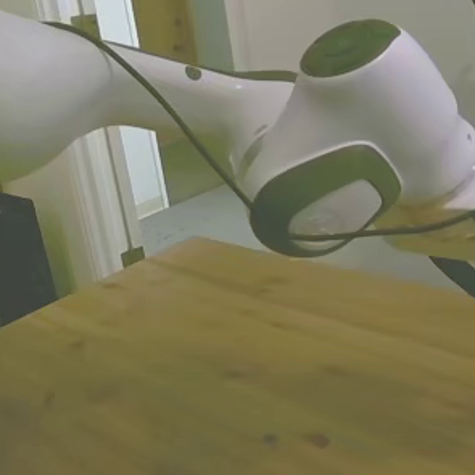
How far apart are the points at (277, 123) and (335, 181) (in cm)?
6.2
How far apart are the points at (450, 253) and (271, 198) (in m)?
0.215
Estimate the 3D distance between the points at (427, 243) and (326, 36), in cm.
23.0
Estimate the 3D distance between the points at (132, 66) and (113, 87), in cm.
2.3
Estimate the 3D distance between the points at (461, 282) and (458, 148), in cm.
21.6
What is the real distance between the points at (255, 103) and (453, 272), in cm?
26.4
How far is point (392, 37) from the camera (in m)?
0.418
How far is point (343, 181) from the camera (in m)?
0.426
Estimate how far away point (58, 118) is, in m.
0.390
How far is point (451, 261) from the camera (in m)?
0.602
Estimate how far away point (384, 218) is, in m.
0.578
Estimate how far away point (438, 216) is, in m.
0.480
